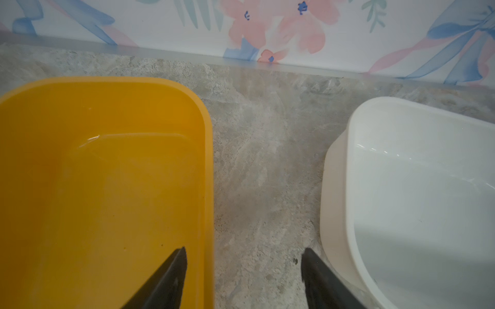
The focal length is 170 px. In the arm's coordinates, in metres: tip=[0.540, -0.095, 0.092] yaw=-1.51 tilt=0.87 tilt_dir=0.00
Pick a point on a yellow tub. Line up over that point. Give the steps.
Yellow tub: at (107, 174)
Spot straight below the gripper: (236, 249)
Gap right in the image: about -0.130 m
Gap up in the image: about 0.065 m
Image right, in the arm's axes = (cos(yaw), sin(yaw)) = (cos(-1.51), sin(-1.51)) = (0.061, -0.998)
Image up, in the arm's axes = (-sin(yaw), cos(yaw)) = (0.998, 0.061)
Move = gap right * image right + gap up * image up = -0.130 * (0.061, -0.998) + 0.065 * (0.998, 0.061) = (0.057, 0.134) m
Target = tip + move = (0.540, -0.095) + (0.057, 0.134) = (0.597, 0.039) m
Length of the move = sqrt(0.057^2 + 0.134^2) = 0.146 m
Lined up before the move (within 0.02 m)? 0.146 >= 0.02, so no
